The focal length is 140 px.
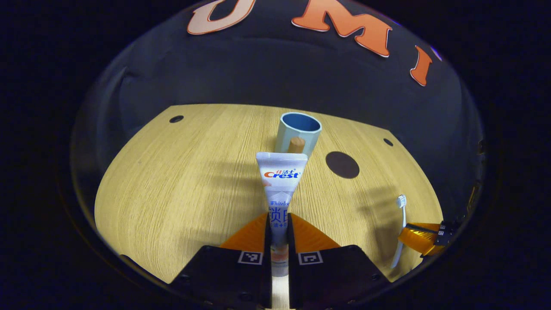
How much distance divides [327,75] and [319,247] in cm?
58.4

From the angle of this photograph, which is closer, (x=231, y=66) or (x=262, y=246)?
(x=262, y=246)

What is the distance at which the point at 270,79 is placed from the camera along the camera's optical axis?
455mm

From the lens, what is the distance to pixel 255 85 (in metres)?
0.476

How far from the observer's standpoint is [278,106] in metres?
0.557

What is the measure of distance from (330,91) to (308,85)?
0.096 meters

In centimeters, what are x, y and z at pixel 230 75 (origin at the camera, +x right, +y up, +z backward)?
(-17.9, 38.1, -43.9)

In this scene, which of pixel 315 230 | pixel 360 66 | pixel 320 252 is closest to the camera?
pixel 320 252

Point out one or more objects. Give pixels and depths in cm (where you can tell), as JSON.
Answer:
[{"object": "coaster", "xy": [342, 165]}, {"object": "toothbrush", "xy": [402, 201]}, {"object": "wooden handle", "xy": [296, 144]}, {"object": "white toothpaste tube", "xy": [280, 178], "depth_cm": 13.7}]

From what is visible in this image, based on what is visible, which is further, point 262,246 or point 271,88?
point 271,88

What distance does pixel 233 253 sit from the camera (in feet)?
0.210

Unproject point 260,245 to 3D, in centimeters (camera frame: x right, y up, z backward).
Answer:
(-1.1, -7.0, -7.9)

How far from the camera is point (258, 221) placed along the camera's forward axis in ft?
0.400

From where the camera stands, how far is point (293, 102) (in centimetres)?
53.4

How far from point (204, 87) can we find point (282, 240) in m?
0.653

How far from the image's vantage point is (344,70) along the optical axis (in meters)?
0.380

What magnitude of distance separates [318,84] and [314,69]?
0.237 ft

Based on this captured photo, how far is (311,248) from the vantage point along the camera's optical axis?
2.94 inches
